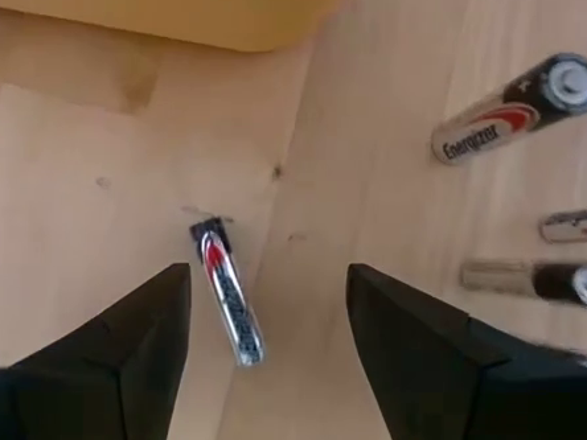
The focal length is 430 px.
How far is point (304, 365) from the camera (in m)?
0.13
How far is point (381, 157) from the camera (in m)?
0.14
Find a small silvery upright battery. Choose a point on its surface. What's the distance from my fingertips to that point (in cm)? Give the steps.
Where the fingertips would meet: at (274, 286), depth ≈ 11.0 cm
Small silvery upright battery: at (228, 291), depth ≈ 12.3 cm
Ahead = object depth − fingertip depth = 12.3 − 11.0 = 1.3 cm
Right of the fingertips ≈ -1.2 cm
Down from the fingertips ≈ 0.4 cm
Distance = √(ahead² + right² + down²) = √(1.3² + (-1.2)² + 0.4²) = 1.8 cm
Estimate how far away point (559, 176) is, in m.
0.14
